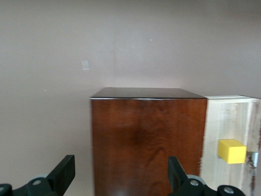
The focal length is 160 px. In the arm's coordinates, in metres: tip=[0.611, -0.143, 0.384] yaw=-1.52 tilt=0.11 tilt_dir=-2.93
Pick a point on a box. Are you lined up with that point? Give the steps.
Box: pixel (146, 134)
Spot straight below the gripper: (125, 112)
Gap right in the image ≈ 0.046 m
Gap up in the image ≈ -0.054 m
Image right, in the arm's axes = (cos(yaw), sin(yaw)) = (cos(-1.52), sin(-1.52)) = (0.051, -0.999)
Image up, in the arm's axes = (-sin(yaw), cos(yaw)) = (0.999, 0.051)
Move = gap right * image right + gap up * image up = 0.046 * (0.051, -0.999) + (-0.054) * (0.999, 0.051) = (-0.052, -0.049) m
Goal = tip + move = (0.611, -0.143) + (-0.052, -0.049) = (0.559, -0.192) m
Length of the move = sqrt((-0.052)^2 + (-0.049)^2) = 0.071 m
Lined up (within 0.02 m)? 0.071 >= 0.02, so no
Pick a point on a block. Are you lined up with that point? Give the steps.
Block: pixel (231, 150)
Spot straight below the gripper: (125, 112)
Gap right in the image ≈ 0.276 m
Gap up in the image ≈ -0.127 m
Image right, in the arm's axes = (cos(yaw), sin(yaw)) = (cos(-1.52), sin(-1.52)) = (0.051, -0.999)
Image up, in the arm's axes = (-sin(yaw), cos(yaw)) = (0.999, 0.051)
Move = gap right * image right + gap up * image up = 0.276 * (0.051, -0.999) + (-0.127) * (0.999, 0.051) = (-0.113, -0.282) m
Goal = tip + move = (0.611, -0.143) + (-0.113, -0.282) = (0.498, -0.425) m
Length of the move = sqrt((-0.113)^2 + (-0.282)^2) = 0.304 m
Lined up (within 0.02 m)? 0.304 >= 0.02, so no
